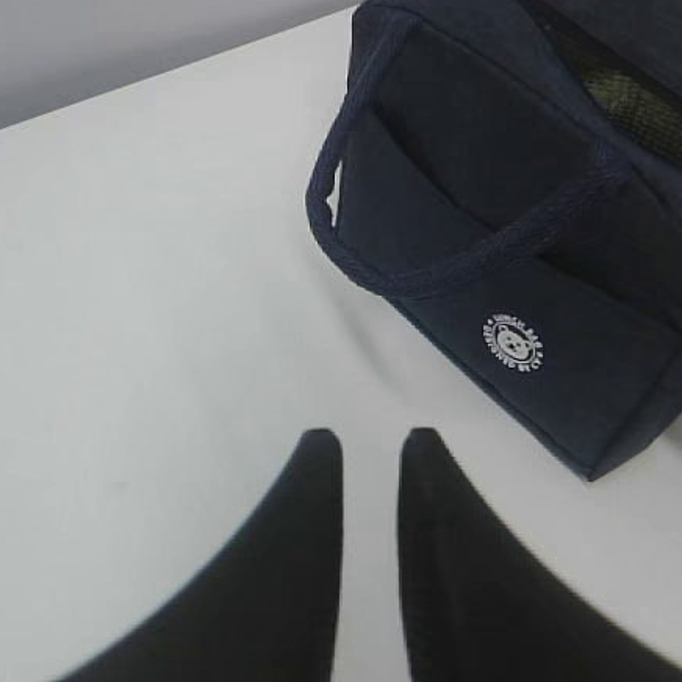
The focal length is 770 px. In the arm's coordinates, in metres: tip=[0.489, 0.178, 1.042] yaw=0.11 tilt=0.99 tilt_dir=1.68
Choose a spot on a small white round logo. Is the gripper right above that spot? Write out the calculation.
Small white round logo: at (518, 344)
Going straight down, the gripper lands: below the picture
Error right in the picture: about 0.077 m
Error up in the picture: about 0.152 m
Picture right, in the arm's axes = (cos(yaw), sin(yaw)) = (cos(0.11), sin(0.11)) = (0.994, 0.110)
Picture up, in the arm's axes = (-sin(yaw), cos(yaw)) = (-0.110, 0.994)
Move = error right * picture right + error up * picture up = 0.077 * (0.994, 0.110) + 0.152 * (-0.110, 0.994) = (0.060, 0.160) m
Goal = tip + move = (0.489, 0.178) + (0.060, 0.160) = (0.549, 0.338) m
Length of the move = sqrt(0.060^2 + 0.160^2) = 0.171 m
Lined up (within 0.02 m)? 0.171 >= 0.02, so no
